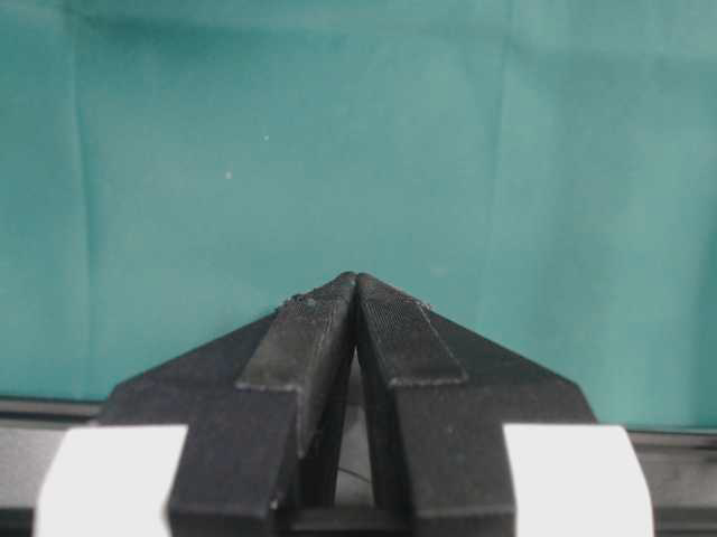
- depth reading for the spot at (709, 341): 16.6 in
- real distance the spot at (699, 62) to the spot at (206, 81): 10.5 in
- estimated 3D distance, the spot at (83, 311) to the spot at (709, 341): 14.5 in
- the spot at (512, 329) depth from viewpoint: 16.4 in
